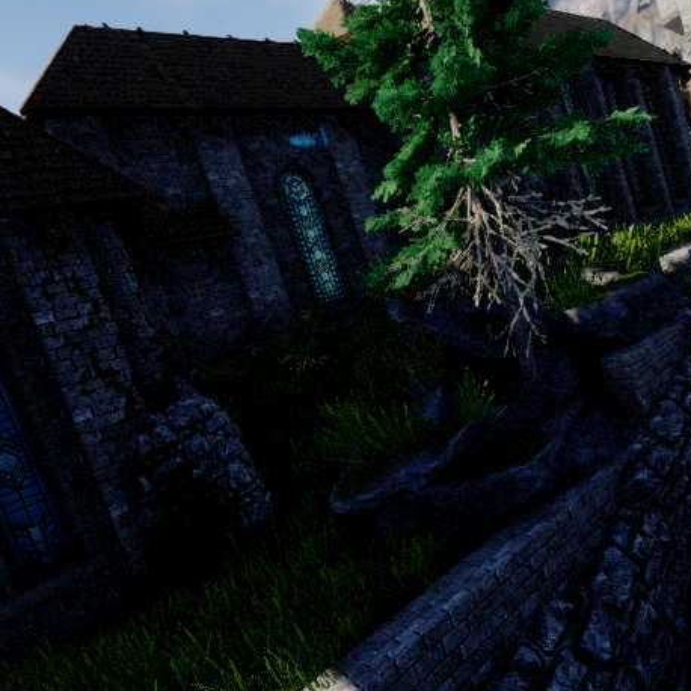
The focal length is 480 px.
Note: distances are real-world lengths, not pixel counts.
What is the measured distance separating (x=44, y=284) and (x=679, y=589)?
9839 mm

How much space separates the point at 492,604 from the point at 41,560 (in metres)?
6.19

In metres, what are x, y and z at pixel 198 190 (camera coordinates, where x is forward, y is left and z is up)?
(12.02, 3.53, 3.70)

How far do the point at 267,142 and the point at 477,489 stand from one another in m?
10.9

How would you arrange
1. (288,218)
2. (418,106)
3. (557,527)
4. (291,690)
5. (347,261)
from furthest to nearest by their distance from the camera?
(347,261), (288,218), (418,106), (557,527), (291,690)

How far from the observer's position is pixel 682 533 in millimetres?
6598

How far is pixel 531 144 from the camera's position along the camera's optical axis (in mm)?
6185

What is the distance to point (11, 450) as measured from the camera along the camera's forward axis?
691 centimetres

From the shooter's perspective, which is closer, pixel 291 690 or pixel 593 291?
pixel 291 690

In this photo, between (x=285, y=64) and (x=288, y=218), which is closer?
(x=288, y=218)

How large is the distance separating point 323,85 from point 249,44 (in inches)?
103

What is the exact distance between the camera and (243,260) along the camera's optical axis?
39.8 ft

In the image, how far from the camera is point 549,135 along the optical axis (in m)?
5.80

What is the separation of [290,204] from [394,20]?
19.4ft

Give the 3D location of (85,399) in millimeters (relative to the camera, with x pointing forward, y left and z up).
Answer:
(7199, 3809, -805)

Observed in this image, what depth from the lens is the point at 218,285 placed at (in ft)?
39.0

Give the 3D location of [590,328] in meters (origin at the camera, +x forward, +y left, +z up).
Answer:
(7.47, -3.86, 0.26)

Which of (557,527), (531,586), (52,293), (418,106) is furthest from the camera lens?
(52,293)

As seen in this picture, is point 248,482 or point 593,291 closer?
point 248,482

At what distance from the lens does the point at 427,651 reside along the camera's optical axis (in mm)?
4486

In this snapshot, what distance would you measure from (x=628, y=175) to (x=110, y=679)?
64.6 feet

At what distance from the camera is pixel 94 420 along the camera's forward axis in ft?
23.7

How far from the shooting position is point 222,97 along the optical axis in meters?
12.5
